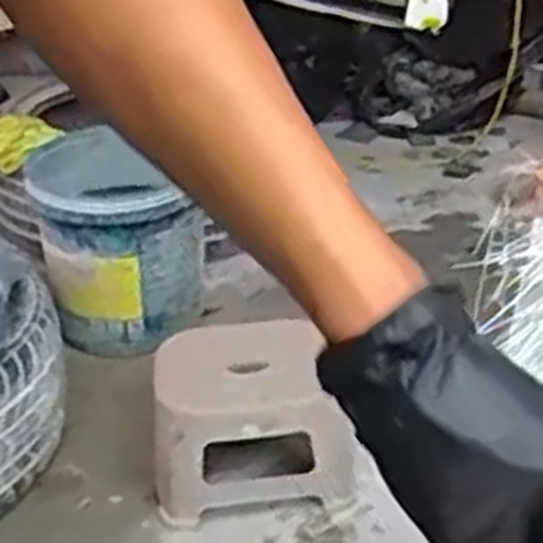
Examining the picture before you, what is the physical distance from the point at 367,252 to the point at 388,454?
0.232 feet

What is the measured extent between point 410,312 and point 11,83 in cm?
229.5

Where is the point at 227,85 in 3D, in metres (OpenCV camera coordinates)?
(-0.016, -0.070, 0.382)

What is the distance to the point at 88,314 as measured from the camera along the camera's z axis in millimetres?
1710

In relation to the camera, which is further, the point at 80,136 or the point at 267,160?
the point at 80,136

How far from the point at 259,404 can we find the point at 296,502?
0.461ft

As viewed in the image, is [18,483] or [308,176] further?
[18,483]

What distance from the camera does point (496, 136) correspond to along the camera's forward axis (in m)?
2.596

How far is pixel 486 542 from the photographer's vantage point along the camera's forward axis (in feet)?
1.105

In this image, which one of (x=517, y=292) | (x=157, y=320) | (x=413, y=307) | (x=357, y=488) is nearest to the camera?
(x=413, y=307)

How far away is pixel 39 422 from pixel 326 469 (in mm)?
392

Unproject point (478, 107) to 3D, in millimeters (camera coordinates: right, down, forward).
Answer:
(545, -432, 2652)

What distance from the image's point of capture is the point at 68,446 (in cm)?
158.0

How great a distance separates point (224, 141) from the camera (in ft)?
1.250

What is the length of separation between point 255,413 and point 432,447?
103.1cm

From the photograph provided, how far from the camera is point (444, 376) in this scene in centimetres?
34.9

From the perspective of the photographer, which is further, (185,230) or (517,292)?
(185,230)

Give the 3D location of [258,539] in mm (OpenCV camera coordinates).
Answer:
(-15, 345, 1365)

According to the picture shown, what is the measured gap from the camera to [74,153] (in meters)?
1.812

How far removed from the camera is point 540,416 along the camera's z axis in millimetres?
352

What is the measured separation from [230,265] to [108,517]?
0.621 meters

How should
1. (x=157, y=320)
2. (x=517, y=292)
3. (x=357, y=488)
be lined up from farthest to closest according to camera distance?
(x=157, y=320) → (x=357, y=488) → (x=517, y=292)

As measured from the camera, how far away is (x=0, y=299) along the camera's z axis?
1437 mm
